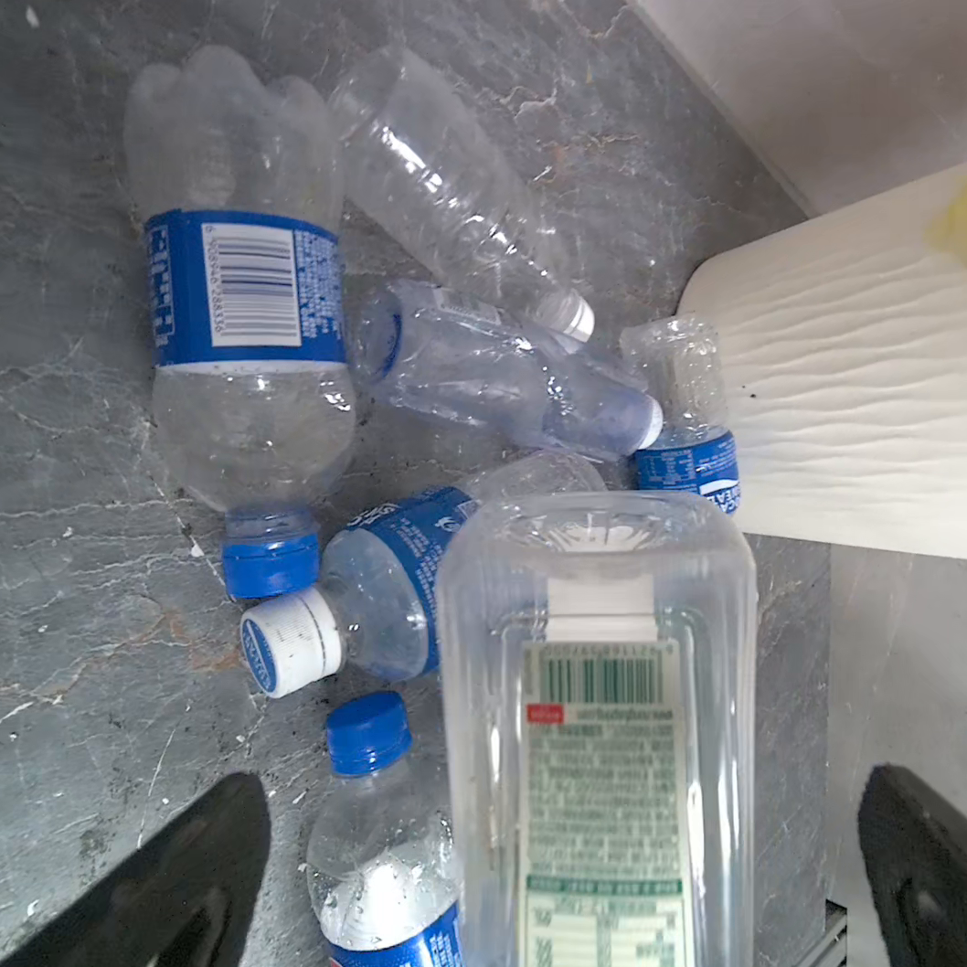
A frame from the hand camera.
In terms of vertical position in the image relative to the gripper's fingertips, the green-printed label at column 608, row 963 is further down.
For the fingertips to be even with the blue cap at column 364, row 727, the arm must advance 10.3 centimetres.
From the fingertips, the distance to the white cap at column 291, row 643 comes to 13.9 centimetres.
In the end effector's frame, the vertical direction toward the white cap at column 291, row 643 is down.
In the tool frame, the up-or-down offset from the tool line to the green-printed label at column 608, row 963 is 3.0 centimetres down.
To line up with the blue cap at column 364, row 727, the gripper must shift left.
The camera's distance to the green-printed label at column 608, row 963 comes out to 10.4 centimetres.
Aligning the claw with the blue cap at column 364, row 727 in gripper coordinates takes 7.4 centimetres left and 9.9 centimetres down.
